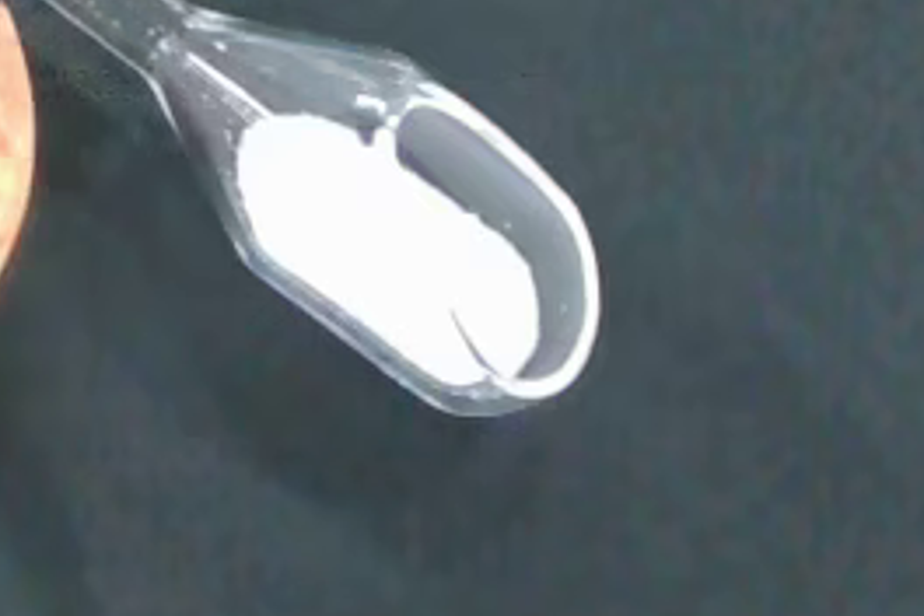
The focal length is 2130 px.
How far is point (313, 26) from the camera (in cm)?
31.3
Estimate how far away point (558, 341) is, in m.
0.30
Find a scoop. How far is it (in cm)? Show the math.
Location: (390, 271)
Endpoints: (243, 256), (394, 58)
Size in the image = sqrt((394 - 243)^2 + (256 - 58)^2) = 249 px
Physical size: about 3.3 cm
Distance from the camera = focal length * physical size / size in the image = 2130 * 3.3 / 249 = 28.2 cm
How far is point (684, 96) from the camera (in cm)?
34.3
